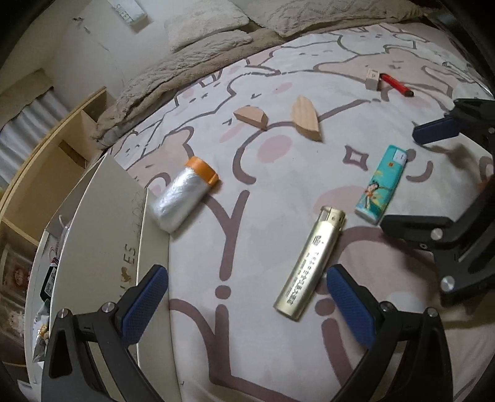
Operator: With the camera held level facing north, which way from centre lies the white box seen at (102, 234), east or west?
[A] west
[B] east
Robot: A
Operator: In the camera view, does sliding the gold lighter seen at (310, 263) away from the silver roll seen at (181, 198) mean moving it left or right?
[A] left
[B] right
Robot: B
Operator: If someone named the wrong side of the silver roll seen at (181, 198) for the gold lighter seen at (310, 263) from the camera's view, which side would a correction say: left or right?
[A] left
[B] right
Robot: B
